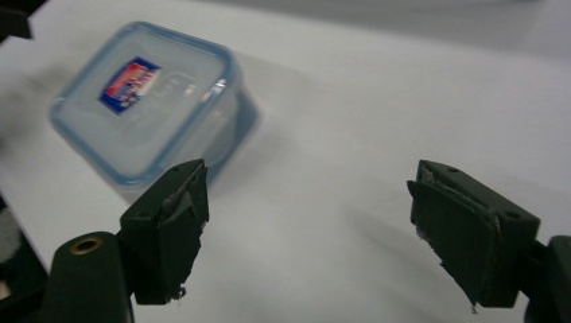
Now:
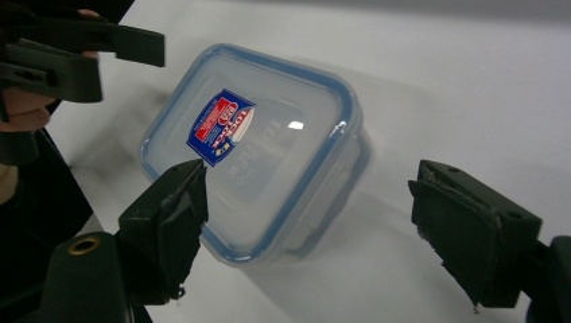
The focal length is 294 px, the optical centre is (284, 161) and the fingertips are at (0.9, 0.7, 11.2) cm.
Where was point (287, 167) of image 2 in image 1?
[178, 113]
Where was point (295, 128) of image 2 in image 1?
[188, 84]
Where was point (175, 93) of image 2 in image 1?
[92, 60]
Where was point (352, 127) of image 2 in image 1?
[231, 83]
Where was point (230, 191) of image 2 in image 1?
[131, 132]
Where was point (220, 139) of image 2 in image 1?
[127, 94]
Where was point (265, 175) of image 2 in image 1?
[161, 119]
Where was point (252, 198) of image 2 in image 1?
[147, 137]
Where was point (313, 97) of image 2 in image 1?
[205, 62]
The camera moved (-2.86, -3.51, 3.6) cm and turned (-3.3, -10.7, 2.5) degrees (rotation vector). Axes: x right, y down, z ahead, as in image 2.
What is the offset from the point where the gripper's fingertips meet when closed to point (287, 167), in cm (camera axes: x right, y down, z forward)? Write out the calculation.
Match in image 1: (178, 113)
Lens distortion: small
With the camera's turn undone = (178, 113) rotated by (3.3, 10.7, -2.5) degrees = (234, 101)
Shift in y = 101 − 167 = -66 px
Pixels from centre = 101 − 161 = -60 px
Depth = (focal length × move down − pixels from centre × move ahead) ÷ shift = (294 × (-3.51) − (-60) × 3.6) ÷ (-66) = (-1031.94 − (-216)) ÷ (-66) = -815.94 ÷ (-66) = 12.4 cm
Right of the camera = (x − centre x) × depth ÷ focal length = (287 − 284) × 12.4 ÷ 294 = 0.1 cm
Down from the camera = (y − centre y) × depth ÷ focal length = (167 − 161) × 12.4 ÷ 294 = 0.3 cm
From the fingertips = (right, down, depth) − fingertips = (0.1, 0.3, 12.4) − (0.9, 0.7, 11.2) = (-0.8, -0.4, 1.2) cm
Would closing now pinch that exact spot? maybe
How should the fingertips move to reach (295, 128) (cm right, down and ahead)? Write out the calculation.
Match in image 1: (188, 84)
Lens distortion: small
With the camera's turn undone = (188, 84) rotated by (3.3, 10.7, -2.5) degrees = (241, 72)
Shift in y = 72 − 128 = -56 px
Pixels from centre = 72 − 161 = -89 px
Depth = (focal length × move down − pixels from centre × move ahead) ÷ shift = (294 × (-3.51) − (-89) × 3.6) ÷ (-56) = (-1031.94 − (-320.4)) ÷ (-56) = -711.54 ÷ (-56) = 12.7 cm
Right of the camera = (x − centre x) × depth ÷ focal length = (295 − 284) × 12.7 ÷ 294 = 0.5 cm
Down from the camera = (y − centre y) × depth ÷ focal length = (128 − 161) × 12.7 ÷ 294 = -1.4 cm
From the fingertips = (right, down, depth) − fingertips = (0.5, -1.4, 12.7) − (0.9, 0.7, 11.2) = (-0.4, -2.1, 1.5) cm
Would closing now pinch that exact spot? no
